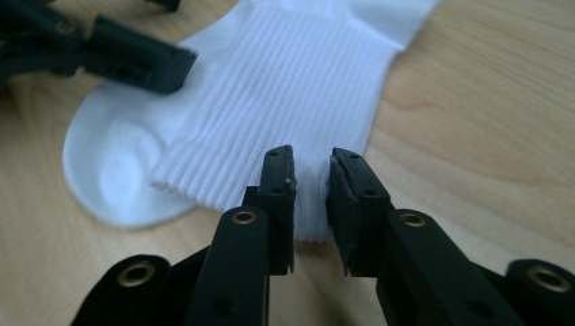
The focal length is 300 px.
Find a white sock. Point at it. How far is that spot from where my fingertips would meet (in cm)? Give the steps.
Where the fingertips would meet: at (310, 180), depth ≈ 11.2 cm
White sock: at (290, 93), depth ≈ 12.5 cm
Forward = object depth - fingertip depth = 12.5 - 11.2 = 1.3 cm
Right of the fingertips ≈ -0.7 cm
Down from the fingertips ≈ -3.6 cm
Total distance = sqrt(forward^2 + right^2 + down^2) = sqrt(1.3^2 + (-0.7)^2 + (-3.6)^2) = 3.9 cm
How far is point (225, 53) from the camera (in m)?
0.146
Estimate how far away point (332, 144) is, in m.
0.107
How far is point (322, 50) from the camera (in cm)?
14.4
